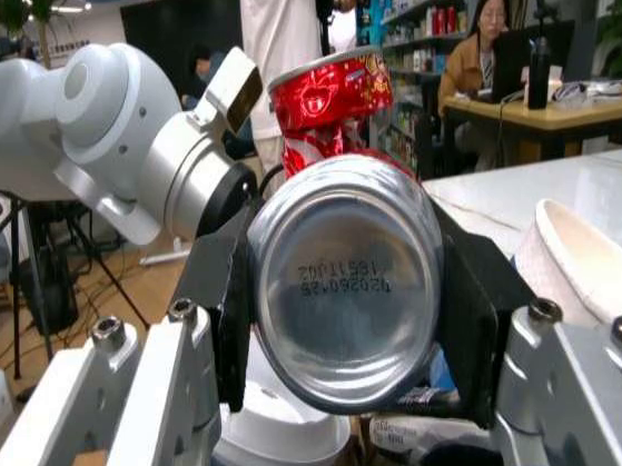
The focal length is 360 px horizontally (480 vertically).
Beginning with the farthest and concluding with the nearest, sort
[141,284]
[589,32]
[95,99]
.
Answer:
[141,284] > [589,32] > [95,99]

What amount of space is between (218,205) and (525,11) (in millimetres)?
3680

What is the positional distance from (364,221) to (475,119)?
195.9 centimetres

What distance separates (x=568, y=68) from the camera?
1.66m

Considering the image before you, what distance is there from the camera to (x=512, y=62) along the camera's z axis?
1.69 meters

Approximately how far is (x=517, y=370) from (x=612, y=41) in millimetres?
3050

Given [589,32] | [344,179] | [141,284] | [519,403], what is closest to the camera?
[519,403]

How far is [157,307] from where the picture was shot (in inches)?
83.17

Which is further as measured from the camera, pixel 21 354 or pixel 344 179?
pixel 21 354

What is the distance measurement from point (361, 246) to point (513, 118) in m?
1.67

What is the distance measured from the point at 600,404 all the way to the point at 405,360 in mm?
53

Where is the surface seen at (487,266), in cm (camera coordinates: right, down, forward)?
(4.8, 0.7, 9.9)

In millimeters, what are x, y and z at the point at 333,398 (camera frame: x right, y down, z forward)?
(7, 39, 113)

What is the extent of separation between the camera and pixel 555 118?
1.33 meters

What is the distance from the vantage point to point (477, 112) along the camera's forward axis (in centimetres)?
178.9

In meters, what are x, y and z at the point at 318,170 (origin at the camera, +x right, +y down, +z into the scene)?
(0.002, -0.014, 0.109)

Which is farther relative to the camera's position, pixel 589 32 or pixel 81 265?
pixel 81 265

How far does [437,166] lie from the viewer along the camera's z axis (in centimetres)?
239.5

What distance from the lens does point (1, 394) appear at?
130.5cm

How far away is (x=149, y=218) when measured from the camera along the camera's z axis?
27.1 centimetres

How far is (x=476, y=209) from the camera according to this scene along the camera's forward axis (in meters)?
0.70

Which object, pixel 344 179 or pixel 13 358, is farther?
pixel 13 358
